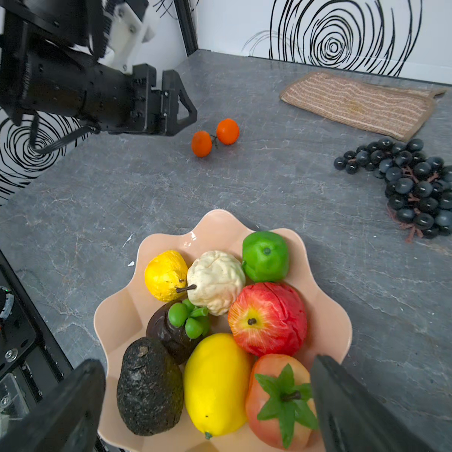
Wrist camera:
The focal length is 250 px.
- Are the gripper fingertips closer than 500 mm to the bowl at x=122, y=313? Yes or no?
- yes
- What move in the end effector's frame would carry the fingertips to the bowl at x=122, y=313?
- left: 94 mm / down: 130 mm / forward: 157 mm
